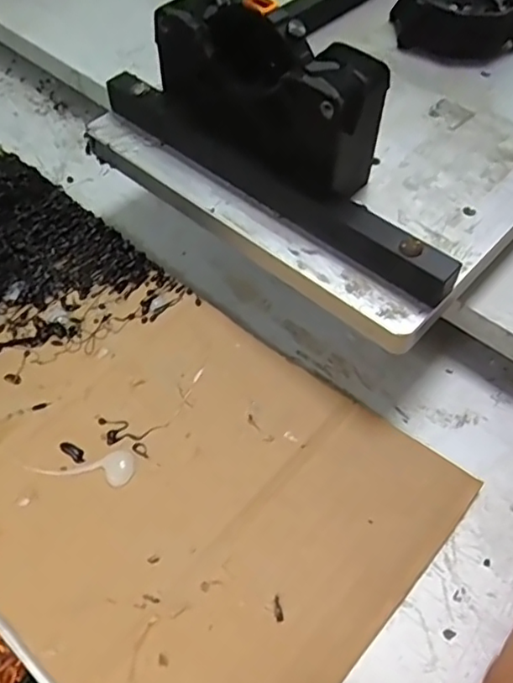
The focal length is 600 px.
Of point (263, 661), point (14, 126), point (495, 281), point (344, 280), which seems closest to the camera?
point (263, 661)

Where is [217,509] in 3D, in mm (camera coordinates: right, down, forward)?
(-12, 51, 180)

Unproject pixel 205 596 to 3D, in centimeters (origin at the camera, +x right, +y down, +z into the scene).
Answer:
(-1.4, 7.1, 16.7)

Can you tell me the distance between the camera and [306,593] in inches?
6.57

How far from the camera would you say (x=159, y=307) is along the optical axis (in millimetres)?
221

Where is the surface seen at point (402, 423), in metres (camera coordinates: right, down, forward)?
(0.050, 0.028, 0.204)

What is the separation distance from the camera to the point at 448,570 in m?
0.174

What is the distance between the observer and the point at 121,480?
185mm

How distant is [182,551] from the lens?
174 mm

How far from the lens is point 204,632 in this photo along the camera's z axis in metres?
0.161

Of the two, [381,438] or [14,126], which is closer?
[381,438]

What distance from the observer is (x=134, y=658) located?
158 mm

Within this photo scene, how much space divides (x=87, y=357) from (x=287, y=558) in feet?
0.314

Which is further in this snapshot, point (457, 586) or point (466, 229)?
point (466, 229)

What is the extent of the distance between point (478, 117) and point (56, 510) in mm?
206

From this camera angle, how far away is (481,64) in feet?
0.841

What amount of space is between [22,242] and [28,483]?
0.098m

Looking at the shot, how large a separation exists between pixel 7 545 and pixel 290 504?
0.082m

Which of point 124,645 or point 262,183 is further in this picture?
point 262,183

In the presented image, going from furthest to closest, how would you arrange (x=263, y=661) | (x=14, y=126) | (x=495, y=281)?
(x=14, y=126) → (x=495, y=281) → (x=263, y=661)

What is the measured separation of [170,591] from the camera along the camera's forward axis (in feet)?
0.550

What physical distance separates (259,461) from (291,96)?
11.3 cm

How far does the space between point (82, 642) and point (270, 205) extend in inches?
5.67
